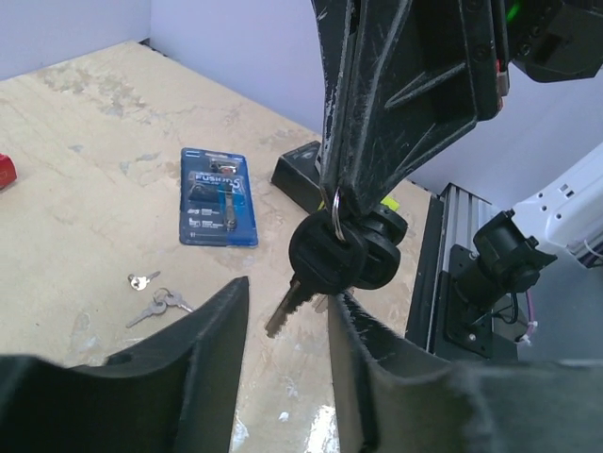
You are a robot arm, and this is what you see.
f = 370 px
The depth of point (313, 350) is 42.5 cm.
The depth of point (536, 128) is 65.8 cm.
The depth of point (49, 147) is 49.8 cm.
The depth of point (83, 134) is 53.6 cm.
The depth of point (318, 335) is 44.0 cm.
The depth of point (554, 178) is 69.9 cm.
